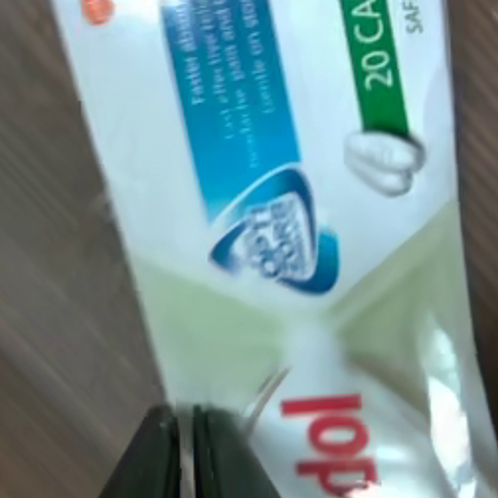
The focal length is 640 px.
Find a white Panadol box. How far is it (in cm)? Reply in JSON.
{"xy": [257, 38], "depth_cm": 8.1}
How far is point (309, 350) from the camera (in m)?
0.087
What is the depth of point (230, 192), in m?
0.085
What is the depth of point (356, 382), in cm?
8.8
